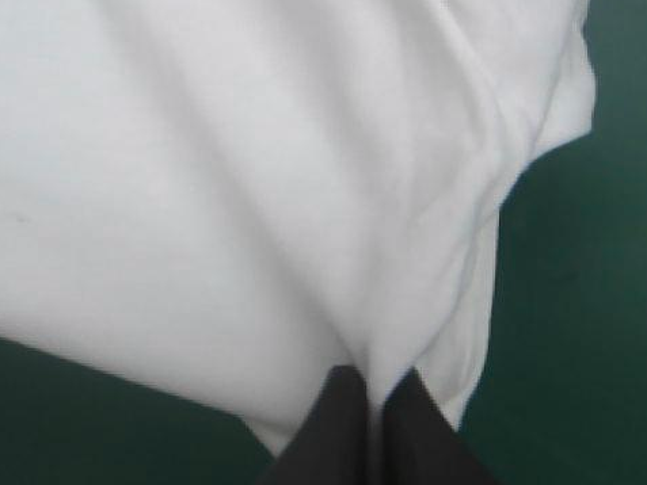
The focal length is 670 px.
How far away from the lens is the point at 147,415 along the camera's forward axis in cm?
25.0

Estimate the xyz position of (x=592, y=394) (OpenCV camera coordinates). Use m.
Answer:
(0.084, 0.048, 0.207)

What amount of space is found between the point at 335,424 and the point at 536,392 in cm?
13.5

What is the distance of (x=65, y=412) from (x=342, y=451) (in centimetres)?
19.9

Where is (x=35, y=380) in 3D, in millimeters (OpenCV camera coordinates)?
(-106, 51, 257)

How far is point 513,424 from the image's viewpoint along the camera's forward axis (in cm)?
21.6

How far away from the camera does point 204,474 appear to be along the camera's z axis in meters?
0.250

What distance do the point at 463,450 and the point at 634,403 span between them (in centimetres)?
14.1

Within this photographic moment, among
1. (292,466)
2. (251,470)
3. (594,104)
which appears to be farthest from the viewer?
(251,470)

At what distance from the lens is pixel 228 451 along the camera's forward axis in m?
0.245

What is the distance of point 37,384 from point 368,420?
19.1cm

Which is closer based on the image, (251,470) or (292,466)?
(292,466)

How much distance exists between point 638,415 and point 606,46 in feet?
0.368

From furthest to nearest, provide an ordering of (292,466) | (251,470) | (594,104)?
(251,470)
(594,104)
(292,466)

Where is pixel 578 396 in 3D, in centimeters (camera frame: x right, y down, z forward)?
(8.0, 4.9, 20.8)

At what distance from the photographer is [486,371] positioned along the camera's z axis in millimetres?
214

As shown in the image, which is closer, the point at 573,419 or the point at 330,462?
the point at 330,462

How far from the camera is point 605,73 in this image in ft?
0.603

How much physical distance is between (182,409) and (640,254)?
0.535ft

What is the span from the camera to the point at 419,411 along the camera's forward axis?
9.9 cm

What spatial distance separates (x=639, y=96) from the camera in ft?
0.601

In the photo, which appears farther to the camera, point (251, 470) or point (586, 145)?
point (251, 470)

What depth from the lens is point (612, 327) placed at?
20.0cm
